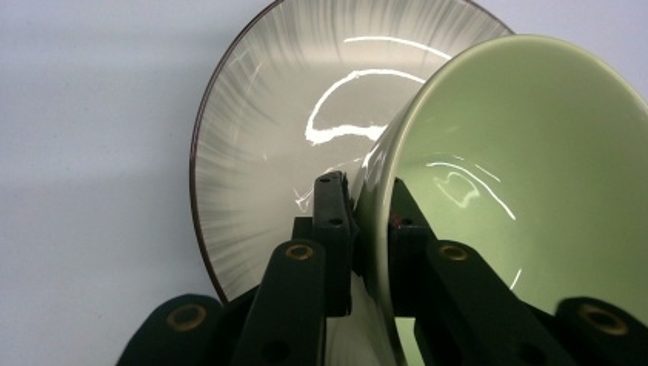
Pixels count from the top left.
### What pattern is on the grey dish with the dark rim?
It has fine streaks running from its edge towards its middle.

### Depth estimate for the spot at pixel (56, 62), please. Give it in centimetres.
12.8 cm.

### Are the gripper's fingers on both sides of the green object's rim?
Yes, they are.

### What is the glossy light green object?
It is a bowl.

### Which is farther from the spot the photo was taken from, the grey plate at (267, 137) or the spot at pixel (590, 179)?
The grey plate at (267, 137).

